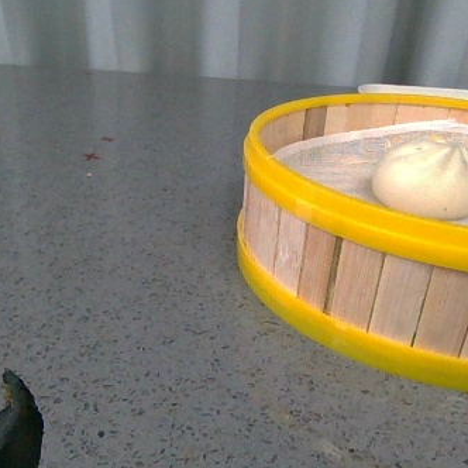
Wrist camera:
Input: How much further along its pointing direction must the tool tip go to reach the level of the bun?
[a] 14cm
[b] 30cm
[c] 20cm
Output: [c]
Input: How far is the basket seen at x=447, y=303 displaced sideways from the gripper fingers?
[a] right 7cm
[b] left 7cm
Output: [a]
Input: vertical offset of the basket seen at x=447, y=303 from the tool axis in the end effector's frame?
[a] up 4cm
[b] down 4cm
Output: [b]
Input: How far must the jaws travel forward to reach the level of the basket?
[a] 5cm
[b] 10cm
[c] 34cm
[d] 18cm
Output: [b]
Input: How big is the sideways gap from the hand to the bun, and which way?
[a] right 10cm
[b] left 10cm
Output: [a]
